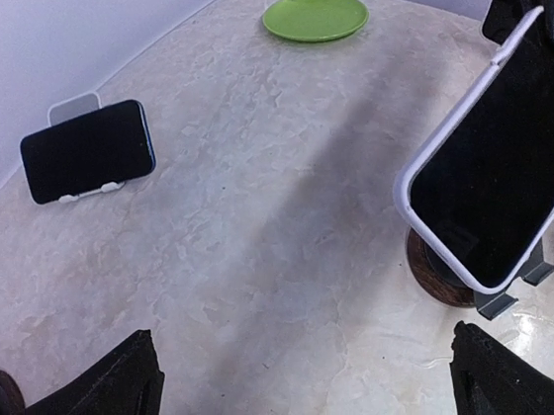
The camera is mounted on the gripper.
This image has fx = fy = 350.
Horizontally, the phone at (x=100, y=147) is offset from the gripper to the left.
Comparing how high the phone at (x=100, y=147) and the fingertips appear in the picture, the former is higher.
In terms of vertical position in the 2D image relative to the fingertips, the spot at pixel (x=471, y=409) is further down.
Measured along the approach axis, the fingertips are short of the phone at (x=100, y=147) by 205mm.
